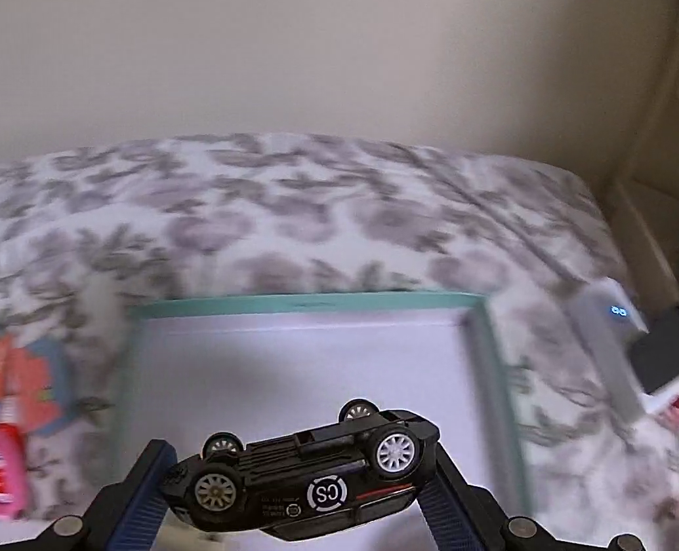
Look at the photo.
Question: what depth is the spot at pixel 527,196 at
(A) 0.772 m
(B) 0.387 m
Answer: B

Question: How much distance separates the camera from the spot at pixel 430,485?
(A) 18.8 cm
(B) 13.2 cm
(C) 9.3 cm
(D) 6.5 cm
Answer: C

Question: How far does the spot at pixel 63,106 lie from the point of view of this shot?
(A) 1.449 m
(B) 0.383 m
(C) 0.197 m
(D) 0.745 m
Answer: B

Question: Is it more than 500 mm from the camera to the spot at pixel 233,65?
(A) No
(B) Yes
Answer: A

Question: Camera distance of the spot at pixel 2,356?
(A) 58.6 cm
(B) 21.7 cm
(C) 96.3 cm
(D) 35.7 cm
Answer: B

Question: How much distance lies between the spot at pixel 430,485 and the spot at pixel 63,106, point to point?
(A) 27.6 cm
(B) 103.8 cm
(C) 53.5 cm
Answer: C

